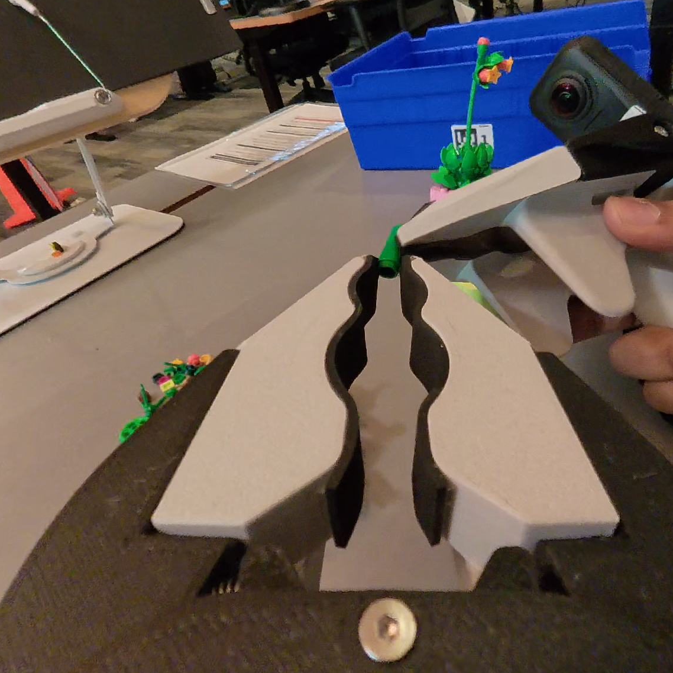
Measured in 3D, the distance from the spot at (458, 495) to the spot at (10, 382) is 0.39 m.
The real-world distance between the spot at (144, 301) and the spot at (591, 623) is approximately 0.42 m.
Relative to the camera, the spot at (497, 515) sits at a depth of 0.07 m.
